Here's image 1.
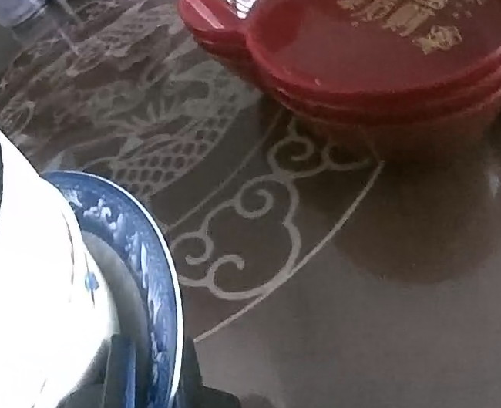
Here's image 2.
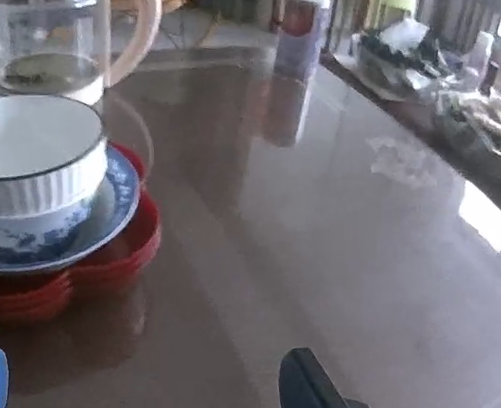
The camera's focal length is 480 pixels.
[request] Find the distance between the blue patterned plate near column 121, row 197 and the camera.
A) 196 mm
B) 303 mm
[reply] B
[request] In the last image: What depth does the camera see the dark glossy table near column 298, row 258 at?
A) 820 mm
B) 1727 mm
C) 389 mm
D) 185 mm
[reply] C
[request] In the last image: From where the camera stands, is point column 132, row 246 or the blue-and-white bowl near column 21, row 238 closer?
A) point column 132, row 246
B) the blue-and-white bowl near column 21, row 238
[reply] B
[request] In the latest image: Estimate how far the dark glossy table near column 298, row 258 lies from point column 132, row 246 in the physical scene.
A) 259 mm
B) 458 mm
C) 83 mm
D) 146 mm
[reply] D
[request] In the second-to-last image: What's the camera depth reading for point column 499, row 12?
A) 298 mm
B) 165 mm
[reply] B
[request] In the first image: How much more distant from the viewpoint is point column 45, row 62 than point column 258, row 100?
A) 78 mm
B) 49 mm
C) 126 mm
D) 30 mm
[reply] C
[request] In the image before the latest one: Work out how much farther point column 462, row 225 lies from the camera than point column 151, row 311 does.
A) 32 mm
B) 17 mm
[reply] A
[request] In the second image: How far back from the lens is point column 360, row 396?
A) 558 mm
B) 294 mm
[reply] B
